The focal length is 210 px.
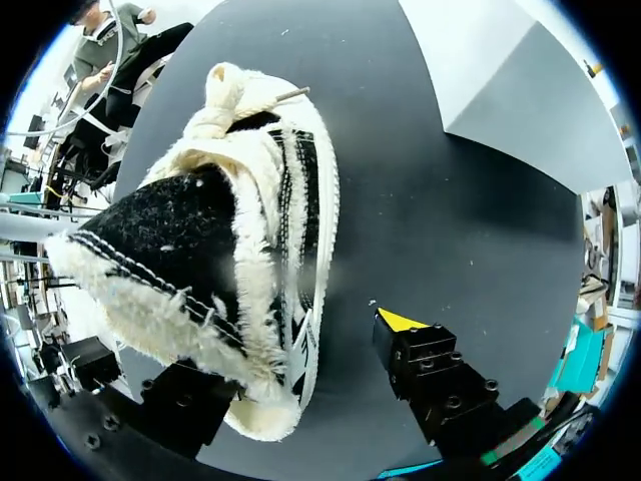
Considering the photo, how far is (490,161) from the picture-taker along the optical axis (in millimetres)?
141

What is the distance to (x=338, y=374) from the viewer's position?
141 millimetres

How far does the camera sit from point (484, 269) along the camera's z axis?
138 millimetres

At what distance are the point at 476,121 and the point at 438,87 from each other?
0.06 meters

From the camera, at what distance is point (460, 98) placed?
11.0 cm

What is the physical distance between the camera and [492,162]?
141mm

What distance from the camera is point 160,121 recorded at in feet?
0.54

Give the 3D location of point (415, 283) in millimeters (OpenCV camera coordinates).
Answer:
(68, 32, 142)

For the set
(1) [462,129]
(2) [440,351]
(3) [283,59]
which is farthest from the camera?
(3) [283,59]

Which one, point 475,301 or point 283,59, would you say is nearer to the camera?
point 475,301

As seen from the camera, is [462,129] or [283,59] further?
[283,59]

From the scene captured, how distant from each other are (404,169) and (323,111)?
8.0cm

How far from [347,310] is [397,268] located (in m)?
0.05

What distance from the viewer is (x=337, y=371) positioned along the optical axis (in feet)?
0.47

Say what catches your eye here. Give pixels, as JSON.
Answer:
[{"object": "shoe", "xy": [231, 252]}]

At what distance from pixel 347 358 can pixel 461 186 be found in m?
0.16

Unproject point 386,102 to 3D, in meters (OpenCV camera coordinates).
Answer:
(0.055, -0.116, 0.149)

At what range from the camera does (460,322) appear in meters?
0.14
